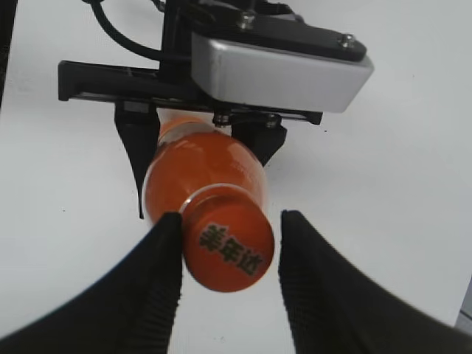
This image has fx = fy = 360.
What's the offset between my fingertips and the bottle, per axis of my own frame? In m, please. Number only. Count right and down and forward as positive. (-0.011, -0.010, 0.027)
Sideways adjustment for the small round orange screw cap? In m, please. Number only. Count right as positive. -0.002
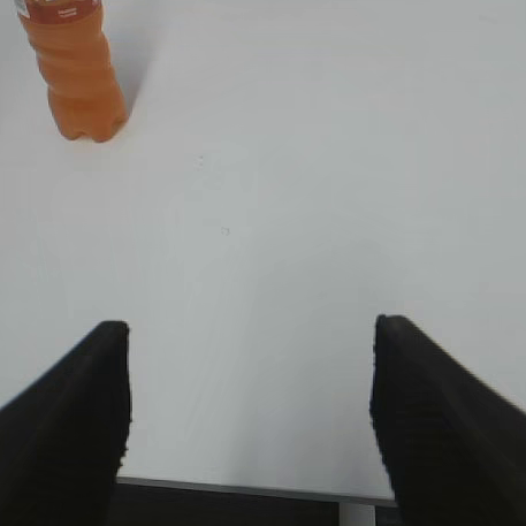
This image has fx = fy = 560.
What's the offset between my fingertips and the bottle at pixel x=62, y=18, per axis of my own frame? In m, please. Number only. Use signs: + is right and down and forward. (-0.128, -0.051, 0.331)
